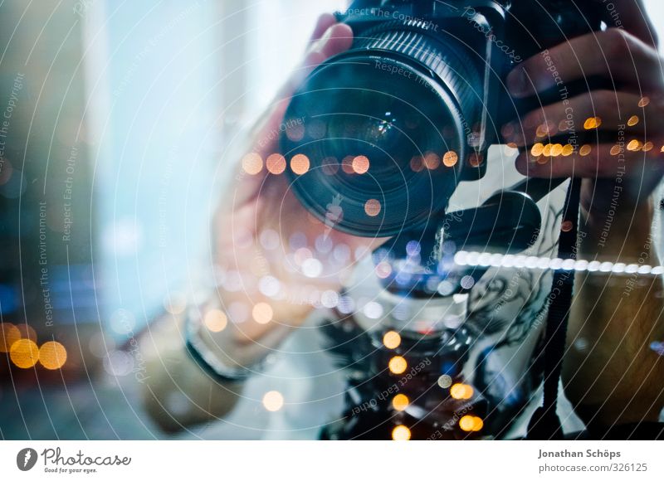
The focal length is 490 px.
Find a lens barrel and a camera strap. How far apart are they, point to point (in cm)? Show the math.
Lens barrel: pixel (383, 130), depth ≈ 22.7 cm
Camera strap: pixel (559, 323), depth ≈ 24.3 cm
Offset in the image plane ≈ 12.7 cm
Depth offset = 24.3 − 22.7 = 1.6 cm
Distance = √(offset in the image plane² + depth offset²) = √(12.7² + 1.6²) = 12.8 cm
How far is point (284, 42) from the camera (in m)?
0.22
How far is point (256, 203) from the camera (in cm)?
23.0
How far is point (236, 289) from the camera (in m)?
0.23
